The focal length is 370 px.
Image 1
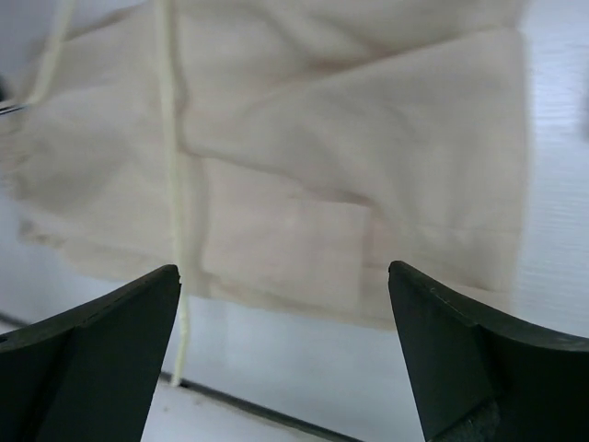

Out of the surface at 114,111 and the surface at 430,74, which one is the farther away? the surface at 114,111
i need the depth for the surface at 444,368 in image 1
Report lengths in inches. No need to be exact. 4 inches
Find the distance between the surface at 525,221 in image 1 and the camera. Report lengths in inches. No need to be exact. 8 inches
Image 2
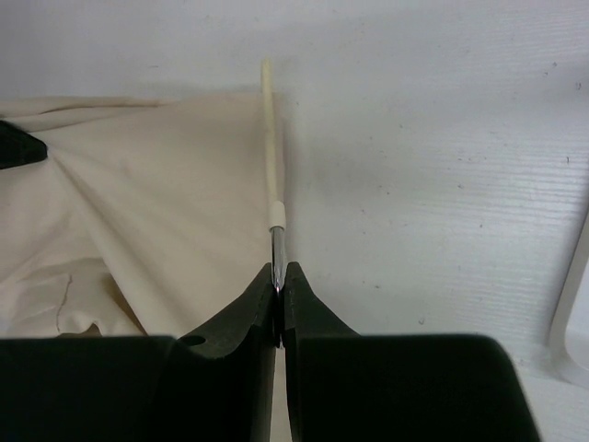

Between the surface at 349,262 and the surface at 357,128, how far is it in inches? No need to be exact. 4 inches
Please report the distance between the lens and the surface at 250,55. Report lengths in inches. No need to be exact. 12 inches
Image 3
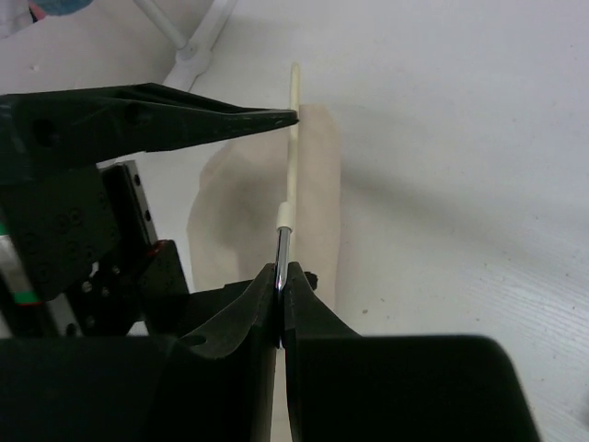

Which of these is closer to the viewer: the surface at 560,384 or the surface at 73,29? the surface at 560,384
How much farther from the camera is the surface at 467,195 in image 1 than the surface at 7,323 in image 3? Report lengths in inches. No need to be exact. 3 inches
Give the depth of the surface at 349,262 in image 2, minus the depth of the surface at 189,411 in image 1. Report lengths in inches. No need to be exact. -4 inches
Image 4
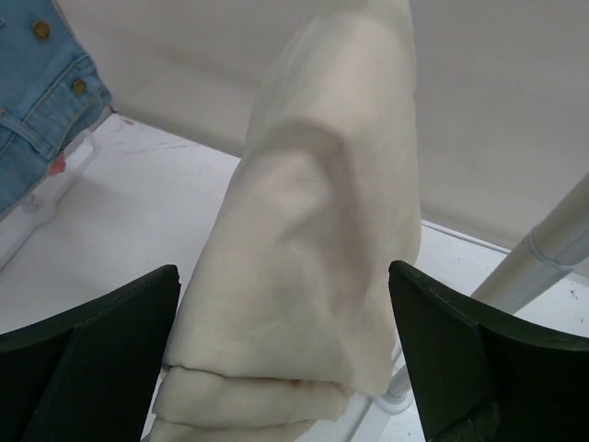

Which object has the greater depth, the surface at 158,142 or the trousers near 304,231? the surface at 158,142
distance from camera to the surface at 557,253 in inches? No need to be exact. 5 inches
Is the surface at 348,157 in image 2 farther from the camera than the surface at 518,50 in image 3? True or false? false
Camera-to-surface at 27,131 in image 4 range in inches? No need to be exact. 13 inches
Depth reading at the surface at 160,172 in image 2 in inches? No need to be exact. 10 inches
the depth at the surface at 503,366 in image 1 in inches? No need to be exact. 3 inches
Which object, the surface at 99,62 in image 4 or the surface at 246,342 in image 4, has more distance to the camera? the surface at 99,62 in image 4
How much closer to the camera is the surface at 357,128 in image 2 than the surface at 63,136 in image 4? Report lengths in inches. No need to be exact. 3 inches
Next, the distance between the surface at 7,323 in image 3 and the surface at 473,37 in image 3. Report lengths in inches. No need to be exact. 20 inches
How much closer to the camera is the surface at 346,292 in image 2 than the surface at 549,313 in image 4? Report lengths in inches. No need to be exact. 12 inches
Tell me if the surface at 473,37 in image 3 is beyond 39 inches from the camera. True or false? false
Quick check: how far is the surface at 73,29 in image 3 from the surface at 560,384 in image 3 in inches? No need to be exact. 30 inches
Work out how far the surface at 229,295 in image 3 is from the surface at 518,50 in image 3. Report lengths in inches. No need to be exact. 16 inches
